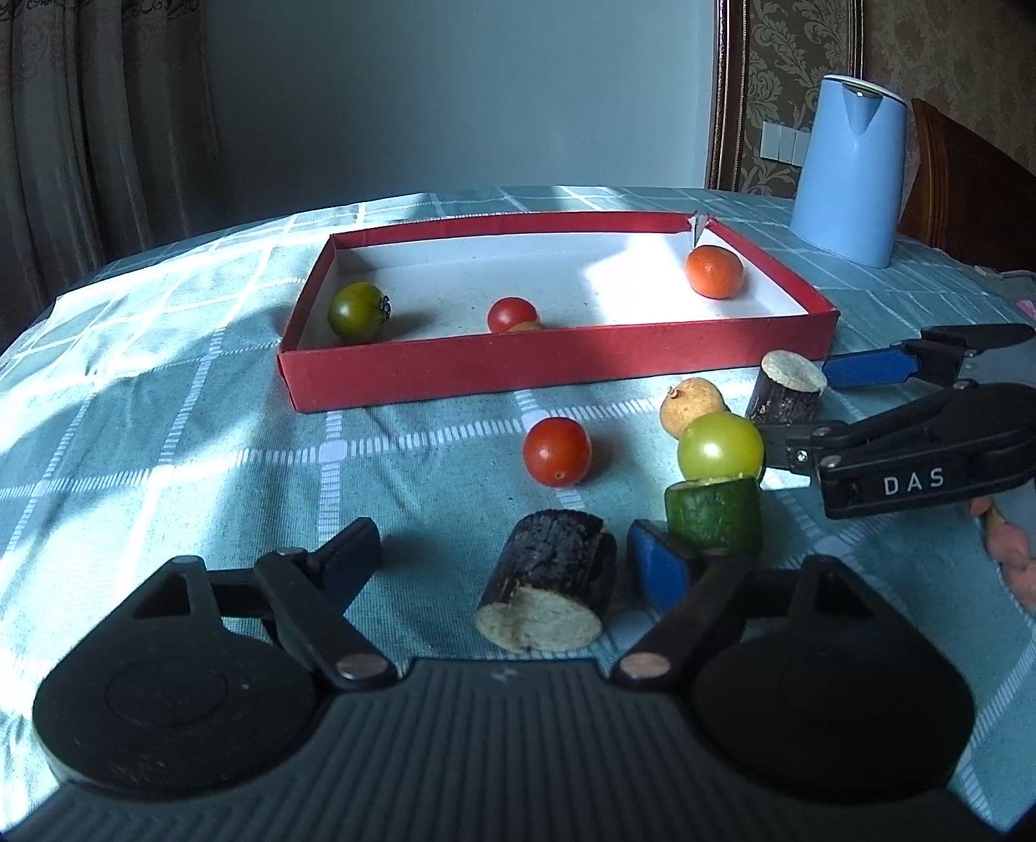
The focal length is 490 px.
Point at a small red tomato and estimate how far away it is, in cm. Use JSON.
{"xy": [511, 315], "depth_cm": 24.8}
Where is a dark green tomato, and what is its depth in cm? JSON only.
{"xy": [355, 311], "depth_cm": 24.9}
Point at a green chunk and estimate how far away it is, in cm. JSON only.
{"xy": [714, 514], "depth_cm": 13.6}
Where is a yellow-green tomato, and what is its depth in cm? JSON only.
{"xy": [719, 446], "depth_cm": 16.2}
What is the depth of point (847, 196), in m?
0.423
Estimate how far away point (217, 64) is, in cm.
82.4
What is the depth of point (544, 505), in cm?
17.7
